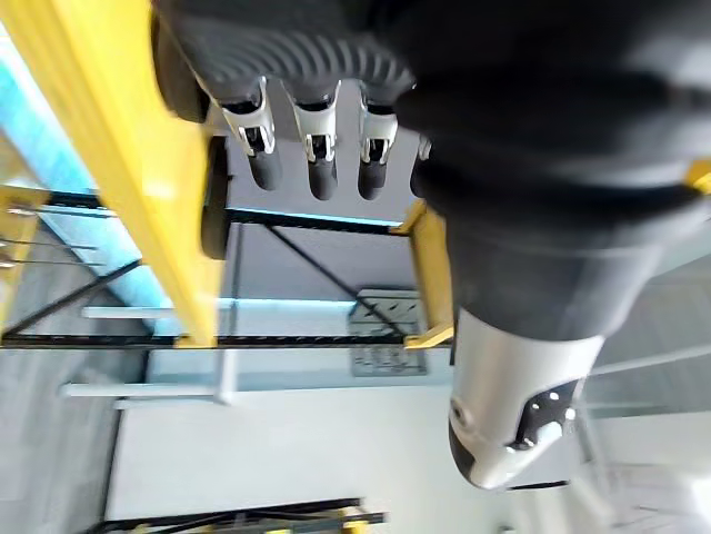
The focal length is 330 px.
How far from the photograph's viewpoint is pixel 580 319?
0.361 feet

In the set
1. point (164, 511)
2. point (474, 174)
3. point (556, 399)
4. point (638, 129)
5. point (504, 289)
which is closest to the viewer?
point (638, 129)

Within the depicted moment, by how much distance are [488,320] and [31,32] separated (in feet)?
1.04

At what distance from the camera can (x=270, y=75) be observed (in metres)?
0.09

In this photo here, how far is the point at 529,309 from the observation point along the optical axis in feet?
0.38

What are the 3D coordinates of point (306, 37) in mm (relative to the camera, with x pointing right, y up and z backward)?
(-14, 55, -77)

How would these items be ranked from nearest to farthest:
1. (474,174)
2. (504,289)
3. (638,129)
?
(638,129) < (474,174) < (504,289)

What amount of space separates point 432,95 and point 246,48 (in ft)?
0.16

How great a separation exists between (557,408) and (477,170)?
5.67 inches

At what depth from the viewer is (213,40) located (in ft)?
0.25

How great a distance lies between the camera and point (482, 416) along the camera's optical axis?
184 millimetres

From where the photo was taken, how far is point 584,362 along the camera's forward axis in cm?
14.1

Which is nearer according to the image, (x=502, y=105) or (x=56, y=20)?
(x=502, y=105)

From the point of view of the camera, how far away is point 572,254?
71mm

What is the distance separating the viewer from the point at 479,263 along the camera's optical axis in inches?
3.63

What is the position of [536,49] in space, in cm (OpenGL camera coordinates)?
(2.6, 3.4, -5.1)

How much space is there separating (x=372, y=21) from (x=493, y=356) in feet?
0.42

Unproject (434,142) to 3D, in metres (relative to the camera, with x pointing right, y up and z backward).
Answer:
(0.015, 0.030, -0.075)

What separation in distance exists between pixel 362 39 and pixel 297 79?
0.84 inches

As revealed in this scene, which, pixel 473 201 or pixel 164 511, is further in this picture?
pixel 164 511

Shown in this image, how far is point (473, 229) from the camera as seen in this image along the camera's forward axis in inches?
3.13

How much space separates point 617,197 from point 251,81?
0.318 ft

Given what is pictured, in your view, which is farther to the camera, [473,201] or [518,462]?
[518,462]
